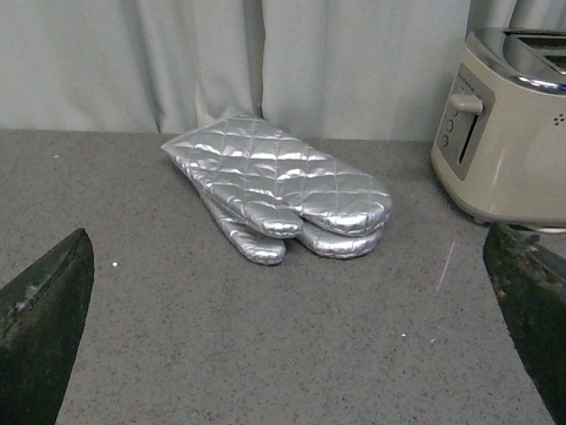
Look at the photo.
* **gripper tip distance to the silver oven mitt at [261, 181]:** 440 mm
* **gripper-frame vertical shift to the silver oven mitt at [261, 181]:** down 231 mm
